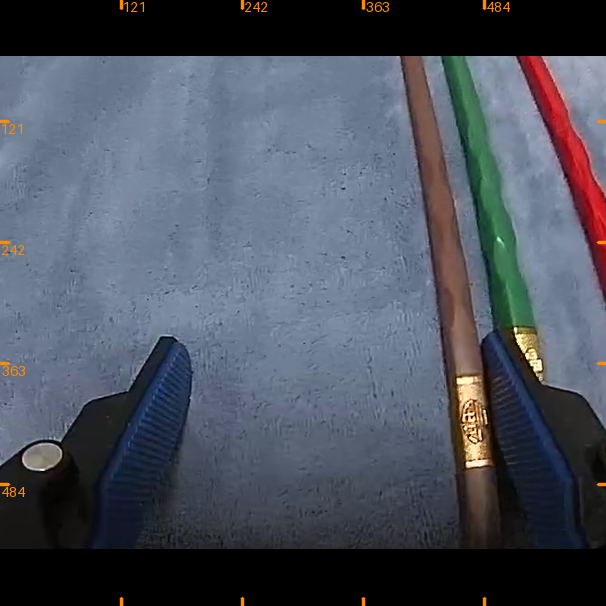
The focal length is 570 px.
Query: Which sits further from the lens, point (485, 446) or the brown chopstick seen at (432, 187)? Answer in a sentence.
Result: Given the brown chopstick seen at (432, 187) and point (485, 446), the farther one from the lens is the brown chopstick seen at (432, 187).
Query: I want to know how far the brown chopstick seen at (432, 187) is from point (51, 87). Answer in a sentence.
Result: Between the brown chopstick seen at (432, 187) and point (51, 87), the distance is 12.7 cm.
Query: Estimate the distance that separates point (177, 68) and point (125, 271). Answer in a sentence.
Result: Point (177, 68) and point (125, 271) sit about 7.2 cm from each other.
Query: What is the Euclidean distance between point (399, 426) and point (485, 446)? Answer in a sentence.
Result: The direct distance between point (399, 426) and point (485, 446) works out to 1.9 cm.
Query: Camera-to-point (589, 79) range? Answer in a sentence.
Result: As far as I can tell, point (589, 79) is 15.8 cm from the camera.
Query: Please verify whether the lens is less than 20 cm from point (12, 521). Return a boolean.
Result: true
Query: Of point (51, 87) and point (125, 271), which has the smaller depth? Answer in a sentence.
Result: From the camera's viewpoint, the closer of point (51, 87) and point (125, 271) is point (125, 271).
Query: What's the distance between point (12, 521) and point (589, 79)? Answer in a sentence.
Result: In the real scene, point (12, 521) and point (589, 79) are separated by 19.1 cm, point to point.
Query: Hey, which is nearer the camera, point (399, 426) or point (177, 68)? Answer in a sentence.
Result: Weighing point (399, 426) against point (177, 68) for camera distance, the nearer is point (399, 426).
